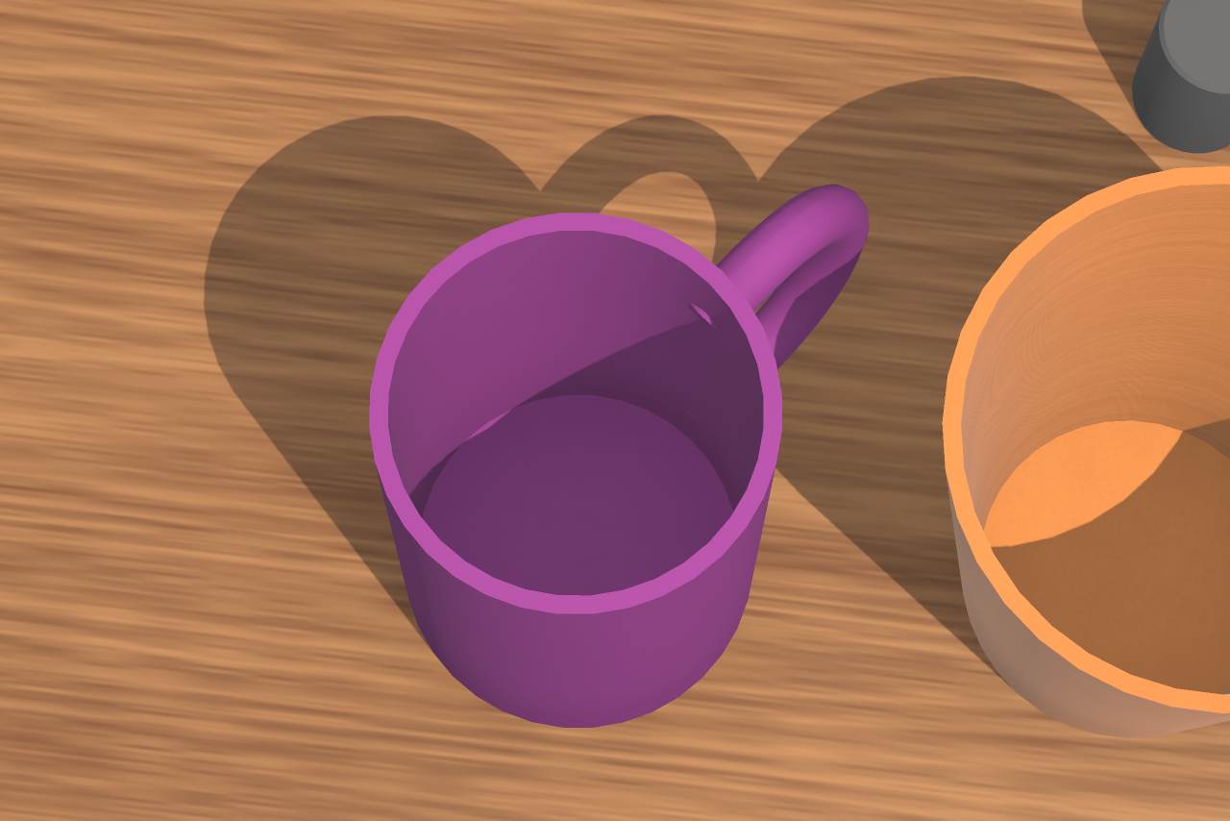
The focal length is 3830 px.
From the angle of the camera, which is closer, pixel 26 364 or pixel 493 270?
pixel 493 270

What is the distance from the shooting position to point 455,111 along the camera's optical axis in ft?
2.439

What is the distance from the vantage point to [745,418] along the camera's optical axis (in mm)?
654

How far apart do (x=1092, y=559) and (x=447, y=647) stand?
0.125m

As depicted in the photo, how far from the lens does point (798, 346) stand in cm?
70.2

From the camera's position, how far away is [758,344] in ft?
2.016

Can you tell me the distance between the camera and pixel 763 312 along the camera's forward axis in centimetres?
70.0

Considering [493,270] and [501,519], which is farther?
[501,519]

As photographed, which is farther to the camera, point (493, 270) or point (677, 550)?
point (677, 550)

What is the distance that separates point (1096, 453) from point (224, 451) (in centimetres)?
16.5

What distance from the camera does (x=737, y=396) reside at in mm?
654

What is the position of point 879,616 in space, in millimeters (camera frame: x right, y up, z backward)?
(50, -39, -720)

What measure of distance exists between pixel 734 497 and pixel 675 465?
0.056 feet

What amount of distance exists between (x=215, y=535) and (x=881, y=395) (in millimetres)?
129

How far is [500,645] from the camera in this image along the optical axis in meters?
0.646

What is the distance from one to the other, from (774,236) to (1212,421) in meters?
0.121

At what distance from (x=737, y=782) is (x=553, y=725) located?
0.118 ft

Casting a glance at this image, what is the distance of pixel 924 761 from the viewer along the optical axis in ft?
2.342

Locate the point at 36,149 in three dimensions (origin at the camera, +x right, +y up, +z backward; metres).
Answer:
(-0.112, 0.051, -0.741)

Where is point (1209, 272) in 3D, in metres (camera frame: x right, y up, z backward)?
(0.102, 0.024, -0.657)

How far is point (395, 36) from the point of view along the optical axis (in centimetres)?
74.7
